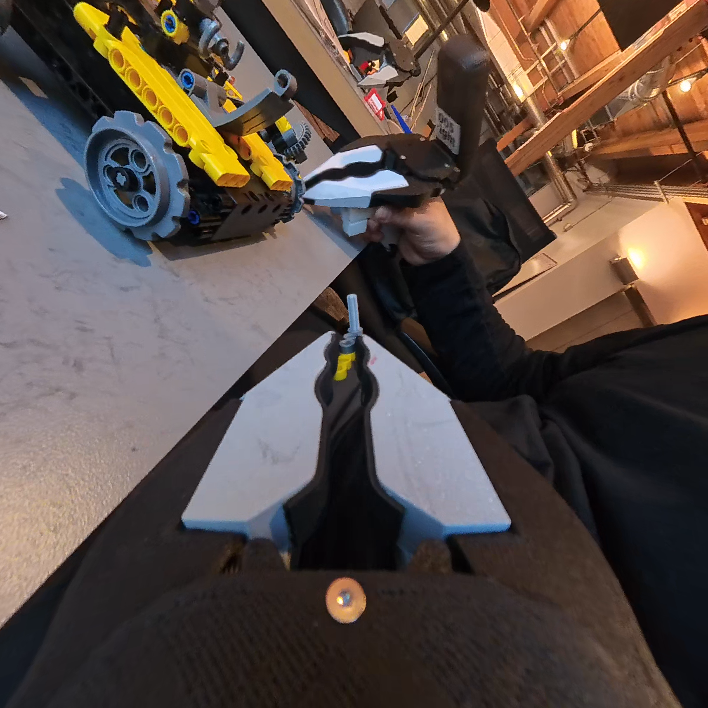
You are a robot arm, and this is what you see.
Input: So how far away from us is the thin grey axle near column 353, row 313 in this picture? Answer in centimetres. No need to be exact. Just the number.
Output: 14
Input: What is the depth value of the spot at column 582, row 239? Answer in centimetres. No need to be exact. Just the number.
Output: 480
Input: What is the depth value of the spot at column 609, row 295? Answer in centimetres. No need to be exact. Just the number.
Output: 481
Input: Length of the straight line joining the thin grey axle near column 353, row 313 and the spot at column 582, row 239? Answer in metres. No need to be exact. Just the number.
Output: 5.87
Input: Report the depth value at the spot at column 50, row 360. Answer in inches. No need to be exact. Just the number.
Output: 3
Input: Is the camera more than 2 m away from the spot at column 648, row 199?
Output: yes
